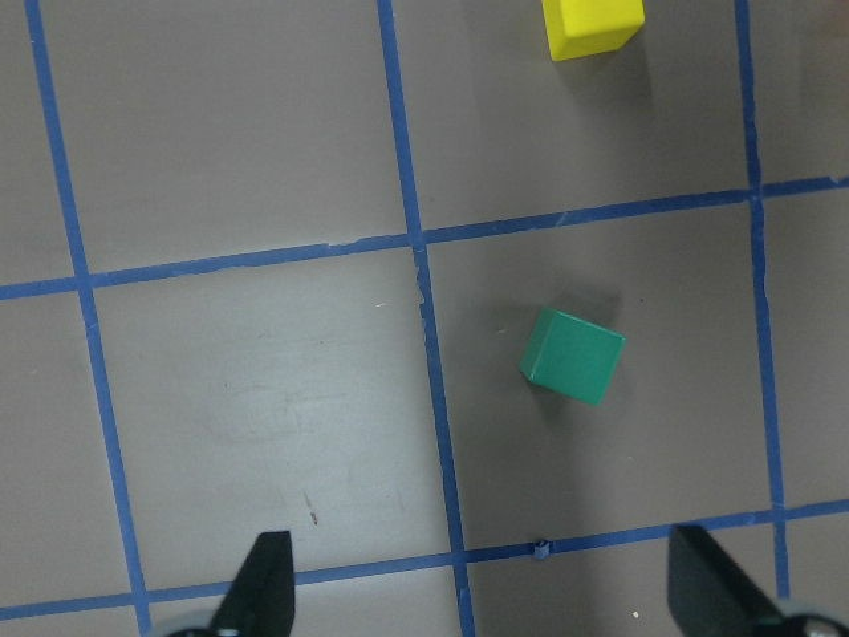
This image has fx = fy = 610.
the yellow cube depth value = 37.7cm
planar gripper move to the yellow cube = right: 8.2cm, up: 21.4cm
